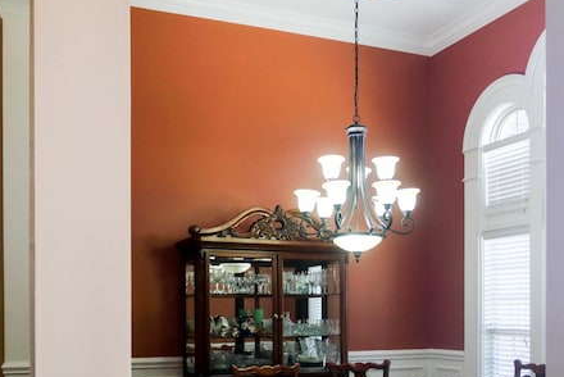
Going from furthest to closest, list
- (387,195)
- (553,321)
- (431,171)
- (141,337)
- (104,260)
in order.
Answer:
(431,171), (141,337), (387,195), (553,321), (104,260)

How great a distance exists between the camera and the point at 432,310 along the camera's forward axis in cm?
629

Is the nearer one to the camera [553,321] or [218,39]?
[553,321]

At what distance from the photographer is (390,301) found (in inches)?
245

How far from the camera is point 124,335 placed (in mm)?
1821

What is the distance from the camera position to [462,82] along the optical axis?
19.9 feet

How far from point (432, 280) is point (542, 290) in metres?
1.39

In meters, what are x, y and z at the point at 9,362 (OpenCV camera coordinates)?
(-1.64, 1.05, 4.55)

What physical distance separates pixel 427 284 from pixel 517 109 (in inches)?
67.4

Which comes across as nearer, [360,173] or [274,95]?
[360,173]

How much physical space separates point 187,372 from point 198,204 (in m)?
1.21

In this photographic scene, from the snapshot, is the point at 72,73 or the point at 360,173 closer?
the point at 72,73

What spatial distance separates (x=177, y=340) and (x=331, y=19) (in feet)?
9.25

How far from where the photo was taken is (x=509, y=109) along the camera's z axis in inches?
218

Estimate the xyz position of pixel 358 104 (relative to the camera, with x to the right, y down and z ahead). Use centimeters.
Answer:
(64, -70, 627)

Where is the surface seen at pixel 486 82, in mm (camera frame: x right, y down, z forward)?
(1563, -809, 5750)

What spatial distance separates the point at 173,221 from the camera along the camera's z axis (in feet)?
18.2

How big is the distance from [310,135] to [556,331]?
3575 millimetres

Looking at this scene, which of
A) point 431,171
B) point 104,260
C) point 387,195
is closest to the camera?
point 104,260

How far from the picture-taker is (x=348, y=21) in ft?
20.2

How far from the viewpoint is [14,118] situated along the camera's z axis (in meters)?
4.74

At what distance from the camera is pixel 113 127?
1.86 metres

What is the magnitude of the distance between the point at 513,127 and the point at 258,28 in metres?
2.11
